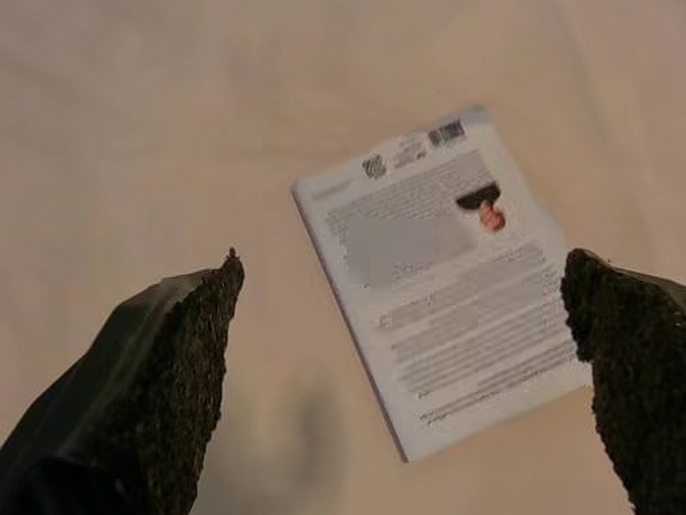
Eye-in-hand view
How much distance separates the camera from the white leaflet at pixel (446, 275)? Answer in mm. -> 338 mm
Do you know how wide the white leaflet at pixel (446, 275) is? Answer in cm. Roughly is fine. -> 15 cm
